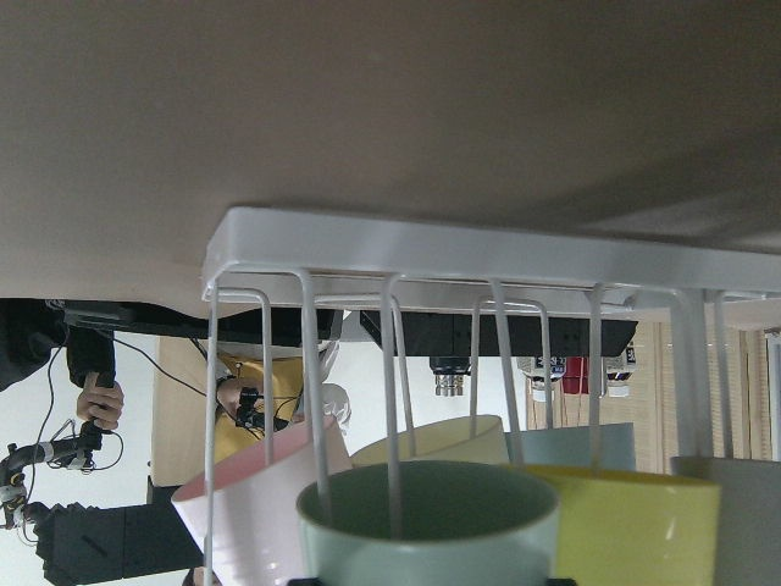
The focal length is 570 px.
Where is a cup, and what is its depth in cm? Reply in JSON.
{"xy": [478, 521], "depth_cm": 17.3}
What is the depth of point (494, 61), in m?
0.07
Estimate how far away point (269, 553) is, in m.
0.22
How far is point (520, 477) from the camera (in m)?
0.17
